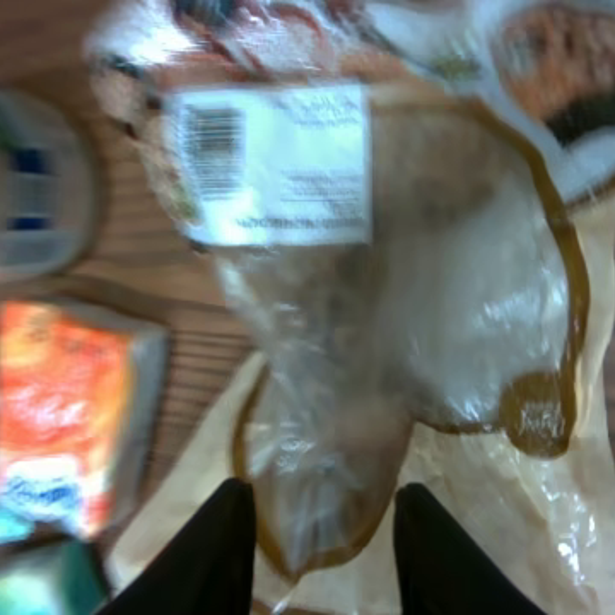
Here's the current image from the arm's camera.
**Tell me how wide the white printed label at 269,146 is. Report lengths in centimetres. Roughly is fine.**
5 cm

**What does the barcode at 210,125 measure lengthwise? Report lengths in centimetres. Roughly is fine.**
2 cm

